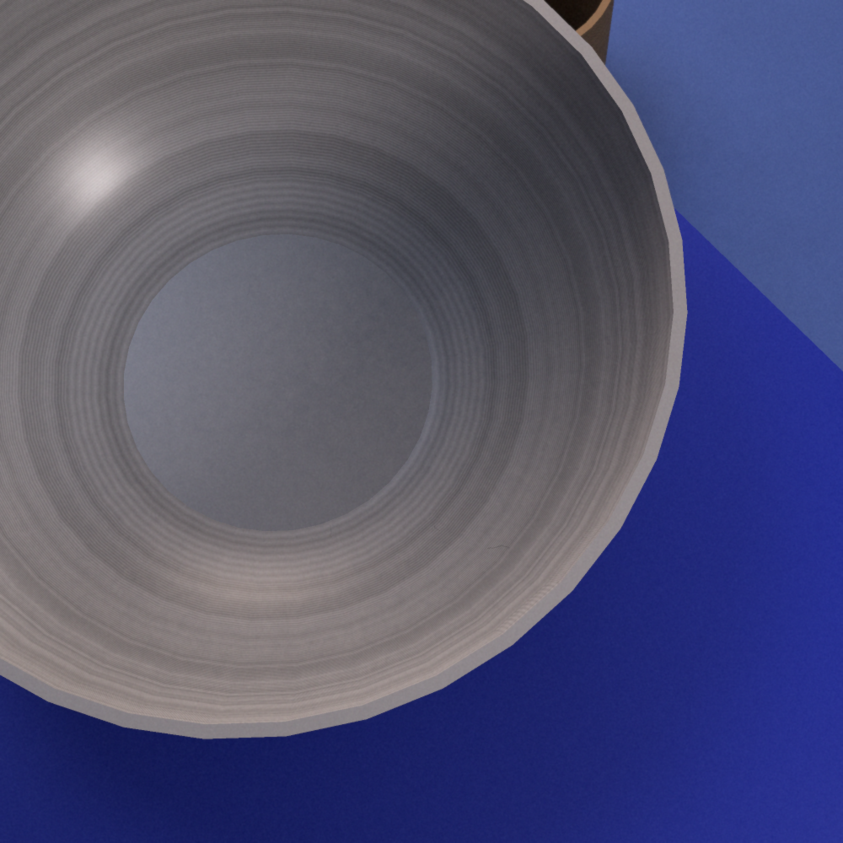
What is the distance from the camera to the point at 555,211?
44.3cm

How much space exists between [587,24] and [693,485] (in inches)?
12.50

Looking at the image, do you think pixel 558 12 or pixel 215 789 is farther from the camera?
pixel 558 12

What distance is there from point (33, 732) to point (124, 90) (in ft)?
0.531

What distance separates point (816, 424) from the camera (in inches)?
18.07

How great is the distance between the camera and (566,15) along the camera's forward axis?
2.719 ft

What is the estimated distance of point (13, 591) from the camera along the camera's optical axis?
1.366 feet

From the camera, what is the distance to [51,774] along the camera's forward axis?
17.42 inches

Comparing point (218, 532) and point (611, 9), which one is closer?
point (218, 532)

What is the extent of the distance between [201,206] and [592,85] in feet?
0.379

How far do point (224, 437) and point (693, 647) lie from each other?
129 millimetres

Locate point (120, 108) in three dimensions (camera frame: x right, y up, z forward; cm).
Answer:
(-7.6, 8.0, 45.8)

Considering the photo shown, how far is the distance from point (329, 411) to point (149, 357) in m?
0.049

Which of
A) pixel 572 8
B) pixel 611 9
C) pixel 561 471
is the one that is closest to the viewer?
pixel 561 471

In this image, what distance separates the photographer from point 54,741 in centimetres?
44.5

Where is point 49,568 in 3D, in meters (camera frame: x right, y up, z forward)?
(-0.089, -0.035, 0.430)

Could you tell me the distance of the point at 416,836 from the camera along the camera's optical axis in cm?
43.6

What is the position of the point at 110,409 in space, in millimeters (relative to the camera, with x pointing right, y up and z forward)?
(-79, 3, 461)

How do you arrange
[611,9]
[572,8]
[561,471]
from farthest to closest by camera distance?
[572,8], [611,9], [561,471]

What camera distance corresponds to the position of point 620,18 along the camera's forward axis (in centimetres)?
84.6

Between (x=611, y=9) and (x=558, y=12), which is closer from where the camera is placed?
(x=611, y=9)

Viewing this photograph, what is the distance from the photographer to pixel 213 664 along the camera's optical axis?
41.8 cm

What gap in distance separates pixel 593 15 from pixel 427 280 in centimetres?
29.3
